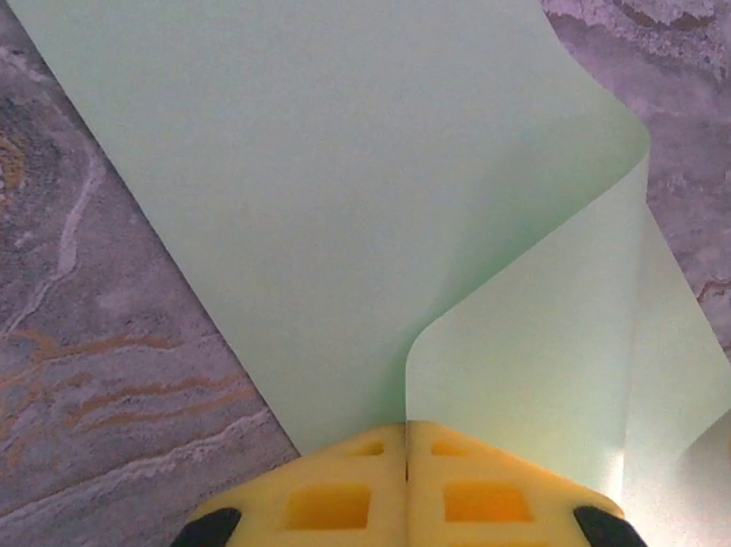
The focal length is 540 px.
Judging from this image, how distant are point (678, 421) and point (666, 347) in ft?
0.058

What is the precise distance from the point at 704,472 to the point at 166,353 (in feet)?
0.408

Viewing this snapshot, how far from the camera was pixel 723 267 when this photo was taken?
13.4 cm

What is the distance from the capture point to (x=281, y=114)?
95 mm

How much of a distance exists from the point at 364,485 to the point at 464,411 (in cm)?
3.6

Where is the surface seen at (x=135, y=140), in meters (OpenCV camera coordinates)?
(-0.037, -0.021, 0.086)

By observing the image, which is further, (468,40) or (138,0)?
(468,40)

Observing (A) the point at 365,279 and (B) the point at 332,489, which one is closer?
(B) the point at 332,489

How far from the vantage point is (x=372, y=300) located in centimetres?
9.8

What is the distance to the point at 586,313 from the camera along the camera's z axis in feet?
0.379

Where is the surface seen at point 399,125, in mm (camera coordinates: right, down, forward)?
(7, -29, 104)

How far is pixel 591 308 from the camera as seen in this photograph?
11.6 centimetres

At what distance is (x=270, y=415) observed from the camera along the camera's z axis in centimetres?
9.0

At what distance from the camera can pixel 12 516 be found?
77mm

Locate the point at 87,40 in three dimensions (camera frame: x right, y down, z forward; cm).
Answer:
(-4.4, -3.7, 8.5)

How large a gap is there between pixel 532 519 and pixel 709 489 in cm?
9.2

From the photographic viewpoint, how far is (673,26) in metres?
0.137

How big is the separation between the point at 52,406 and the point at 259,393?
0.096ft

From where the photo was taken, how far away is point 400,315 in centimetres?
10.0
